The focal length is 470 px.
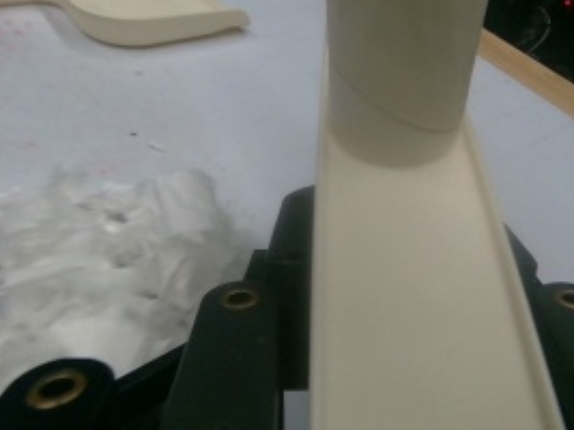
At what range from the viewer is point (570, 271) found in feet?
0.69

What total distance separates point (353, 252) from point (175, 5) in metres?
0.32

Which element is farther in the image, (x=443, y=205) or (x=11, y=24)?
(x=11, y=24)

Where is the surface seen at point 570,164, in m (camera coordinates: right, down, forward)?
(0.178, -0.032, 0.273)

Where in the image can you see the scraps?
[50, 267]

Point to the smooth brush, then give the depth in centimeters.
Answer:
[415,310], 7.0 centimeters

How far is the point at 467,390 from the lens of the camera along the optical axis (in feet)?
0.20

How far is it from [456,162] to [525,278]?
2.7 cm

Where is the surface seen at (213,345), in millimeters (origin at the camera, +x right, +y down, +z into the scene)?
(-10, 18, 66)

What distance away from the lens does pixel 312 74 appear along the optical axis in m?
0.30

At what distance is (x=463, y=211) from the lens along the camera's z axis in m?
0.08

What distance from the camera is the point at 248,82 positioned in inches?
11.26

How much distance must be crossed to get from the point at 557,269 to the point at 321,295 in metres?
0.19

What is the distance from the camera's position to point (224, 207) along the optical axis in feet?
0.70

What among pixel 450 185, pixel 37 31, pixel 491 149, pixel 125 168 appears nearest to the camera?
pixel 450 185

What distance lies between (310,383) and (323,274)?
18mm

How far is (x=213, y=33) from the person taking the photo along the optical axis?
12.62 inches

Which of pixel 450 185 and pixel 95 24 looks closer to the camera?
pixel 450 185

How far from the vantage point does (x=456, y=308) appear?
70 millimetres
